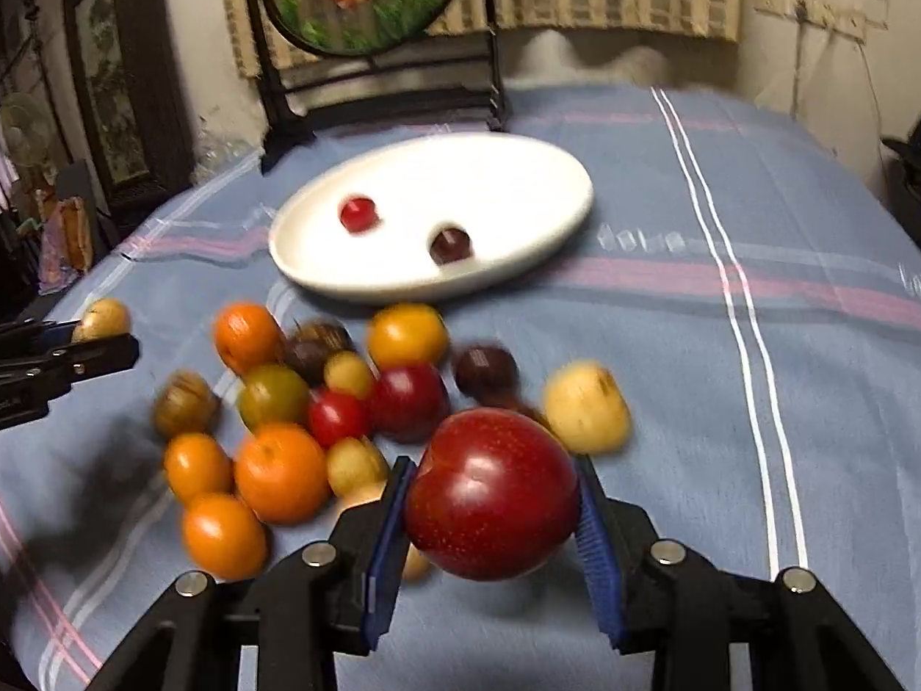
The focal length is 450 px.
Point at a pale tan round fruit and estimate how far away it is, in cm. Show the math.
Position in the image: (584, 409)
Edge pixels: (564, 366), (605, 451)
Span in the image = √((605 − 564)² + (451 − 366)²) = 94 px
Physical span ≈ 4.0 cm
Depth = focal length × physical span ÷ span in the image = 450 × 4.0 ÷ 94 = 19.1 cm
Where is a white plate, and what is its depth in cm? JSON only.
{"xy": [520, 194], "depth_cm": 36.5}
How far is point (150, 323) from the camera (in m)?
0.312
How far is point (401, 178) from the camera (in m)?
0.412
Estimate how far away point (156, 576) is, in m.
0.154
